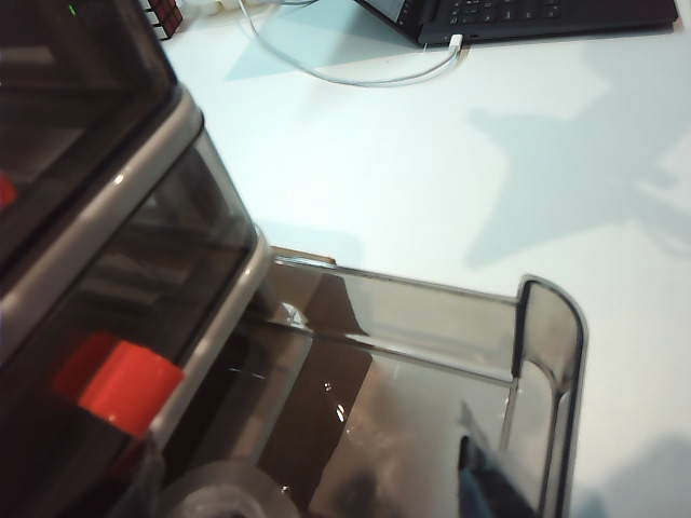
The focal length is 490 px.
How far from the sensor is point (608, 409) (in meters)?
0.24

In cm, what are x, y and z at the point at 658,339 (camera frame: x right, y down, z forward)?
(15.6, 4.1, 25.4)

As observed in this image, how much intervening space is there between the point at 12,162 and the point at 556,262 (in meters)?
0.28

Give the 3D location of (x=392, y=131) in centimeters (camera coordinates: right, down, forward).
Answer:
(3.2, -11.1, 41.9)

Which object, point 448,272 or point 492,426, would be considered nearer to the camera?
point 492,426

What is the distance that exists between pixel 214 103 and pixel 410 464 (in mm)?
424

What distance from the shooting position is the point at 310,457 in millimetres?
233

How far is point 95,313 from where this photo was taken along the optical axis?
0.11 metres

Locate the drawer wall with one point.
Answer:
(551, 357)

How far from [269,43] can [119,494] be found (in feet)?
1.91

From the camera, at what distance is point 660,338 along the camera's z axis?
0.25m

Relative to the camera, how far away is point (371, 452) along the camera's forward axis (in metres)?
0.25

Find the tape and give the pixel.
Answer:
(221, 491)

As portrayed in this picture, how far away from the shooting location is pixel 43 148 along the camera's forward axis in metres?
0.09

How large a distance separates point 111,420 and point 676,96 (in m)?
0.42

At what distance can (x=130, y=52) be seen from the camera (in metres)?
0.11

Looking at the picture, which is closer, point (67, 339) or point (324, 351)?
point (67, 339)

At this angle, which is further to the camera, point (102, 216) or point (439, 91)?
point (439, 91)

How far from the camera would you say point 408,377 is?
271 millimetres
